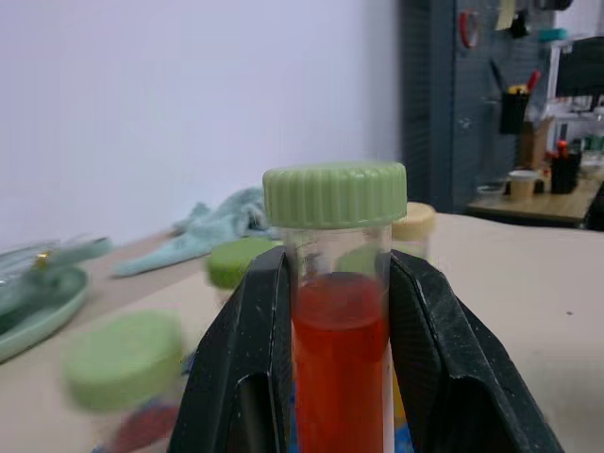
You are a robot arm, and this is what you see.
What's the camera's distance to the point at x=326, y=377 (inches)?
Somewhere near 3 in.
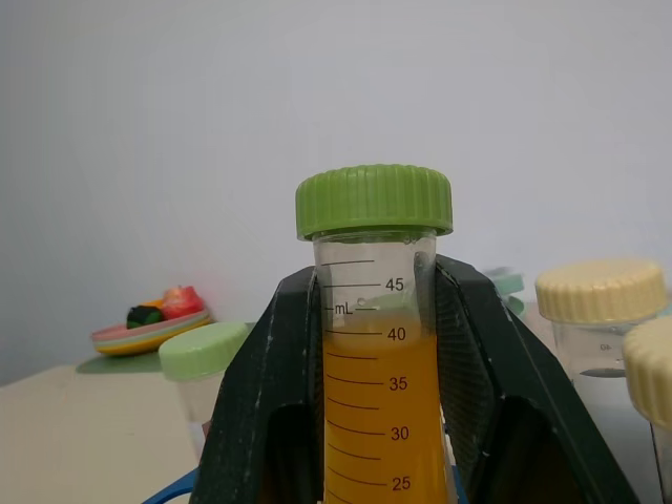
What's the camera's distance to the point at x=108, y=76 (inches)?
Somewhere near 32 in.
